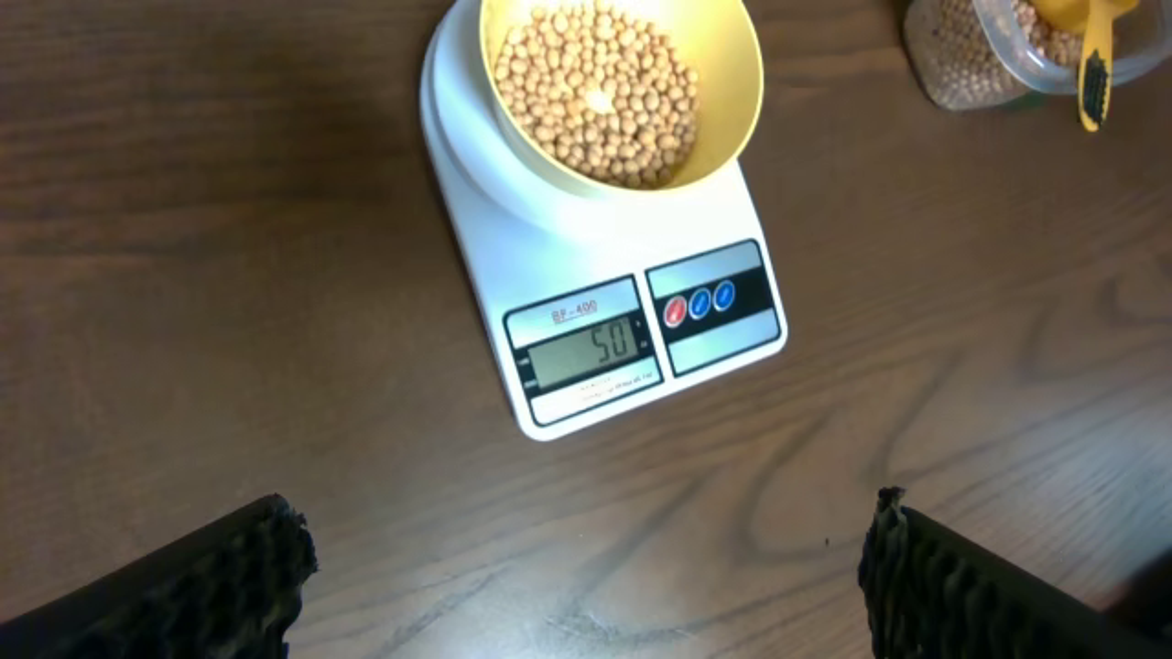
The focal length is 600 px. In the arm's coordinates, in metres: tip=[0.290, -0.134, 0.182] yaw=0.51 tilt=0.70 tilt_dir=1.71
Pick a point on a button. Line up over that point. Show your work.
Button: at (726, 291)
Spot straight below the gripper: (466, 475)
Error right in the image: about 0.124 m
Error up in the image: about 0.092 m
Image right, in the arm's axes = (cos(yaw), sin(yaw)) = (cos(0.51), sin(0.51)) = (0.873, 0.488)
Image up, in the arm's axes = (-sin(yaw), cos(yaw)) = (-0.488, 0.873)
Move = error right * image right + error up * image up = 0.124 * (0.873, 0.488) + 0.092 * (-0.488, 0.873) = (0.063, 0.141) m
Goal = tip + move = (0.290, -0.134) + (0.063, 0.141) = (0.353, 0.007) m
Length of the move = sqrt(0.063^2 + 0.141^2) = 0.154 m
Lined up already (within 0.02 m)? 0.154 >= 0.02, so no
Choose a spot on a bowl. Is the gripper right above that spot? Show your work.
Bowl: at (709, 30)
Spot straight below the gripper: (466, 475)
Error right in the image: about 0.091 m
Error up in the image: about 0.200 m
Image right, in the arm's axes = (cos(yaw), sin(yaw)) = (cos(0.51), sin(0.51)) = (0.873, 0.488)
Image up, in the arm's axes = (-sin(yaw), cos(yaw)) = (-0.488, 0.873)
Move = error right * image right + error up * image up = 0.091 * (0.873, 0.488) + 0.200 * (-0.488, 0.873) = (-0.018, 0.219) m
Goal = tip + move = (0.290, -0.134) + (-0.018, 0.219) = (0.272, 0.085) m
Length of the move = sqrt((-0.018)^2 + 0.219^2) = 0.220 m
Lined up (within 0.02 m)? 0.220 >= 0.02, so no
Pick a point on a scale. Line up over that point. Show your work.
Scale: at (629, 299)
Spot straight below the gripper: (466, 475)
Error right in the image: about 0.071 m
Error up in the image: about 0.083 m
Image right, in the arm's axes = (cos(yaw), sin(yaw)) = (cos(0.51), sin(0.51)) = (0.873, 0.488)
Image up, in the arm's axes = (-sin(yaw), cos(yaw)) = (-0.488, 0.873)
Move = error right * image right + error up * image up = 0.071 * (0.873, 0.488) + 0.083 * (-0.488, 0.873) = (0.021, 0.107) m
Goal = tip + move = (0.290, -0.134) + (0.021, 0.107) = (0.311, -0.027) m
Length of the move = sqrt(0.021^2 + 0.107^2) = 0.109 m
Lined up already (within 0.02 m)? 0.109 >= 0.02, so no
